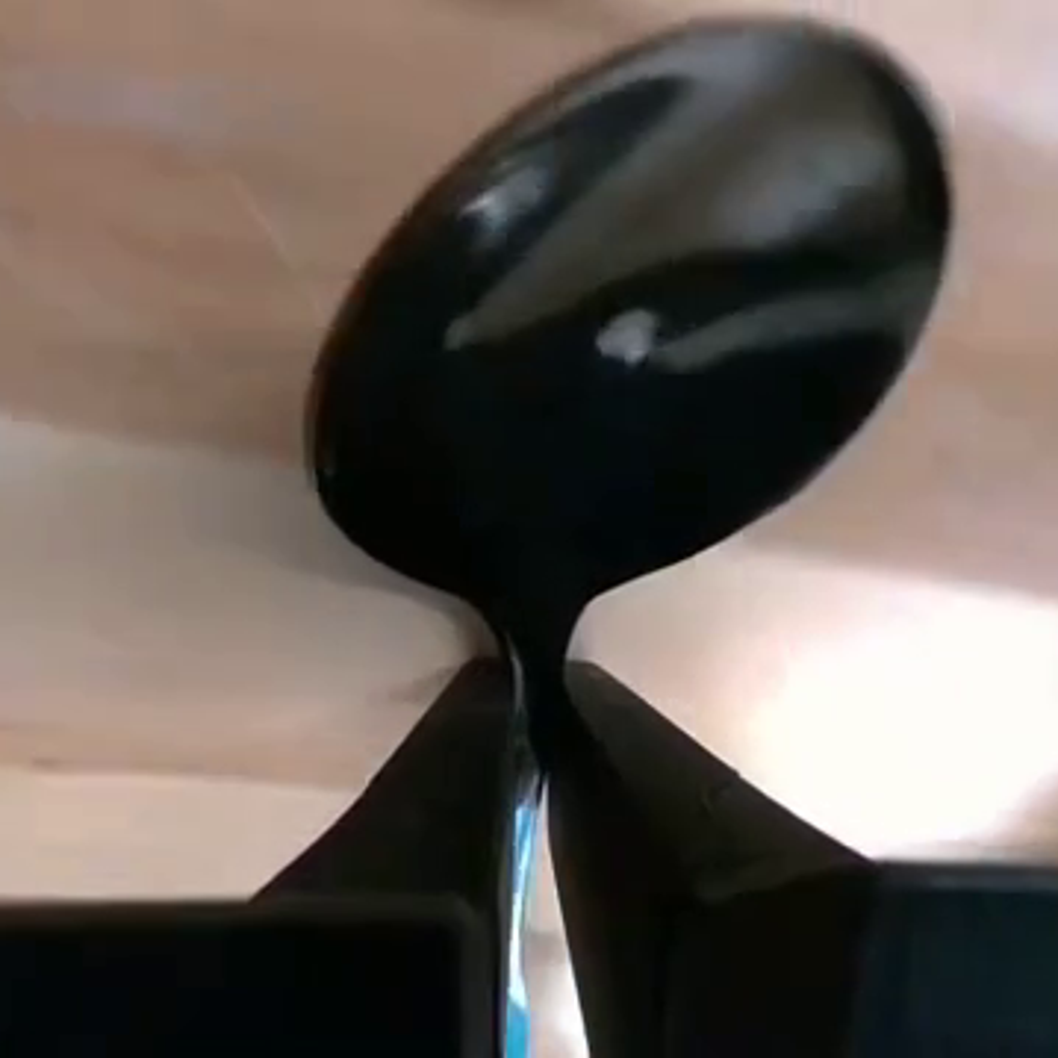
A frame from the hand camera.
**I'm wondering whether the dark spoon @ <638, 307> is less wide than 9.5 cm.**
Yes.

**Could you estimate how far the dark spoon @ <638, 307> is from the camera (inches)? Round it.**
3 in.

